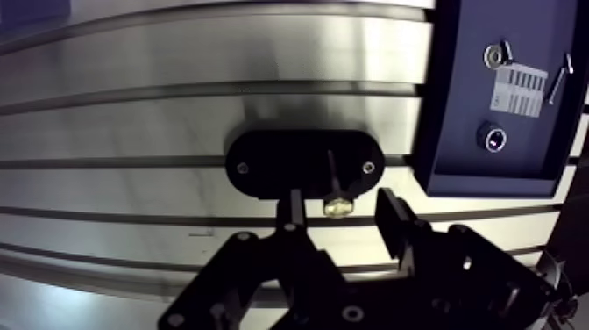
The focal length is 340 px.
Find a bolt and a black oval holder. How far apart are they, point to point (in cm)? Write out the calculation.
Bolt: pixel (336, 205), depth ~ 17.9 cm
Black oval holder: pixel (271, 162), depth ~ 21.3 cm
Difference in the image plane ~ 4.3 cm
Depth difference = 21.3 - 17.9 = 3.4 cm
Total distance = sqrt(difference in the image plane**2 + depth difference**2) = sqrt(4.3**2 + 3.4**2) = 5.5 cm
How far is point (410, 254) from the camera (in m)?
0.112
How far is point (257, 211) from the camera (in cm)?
24.3
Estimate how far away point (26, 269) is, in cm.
28.1
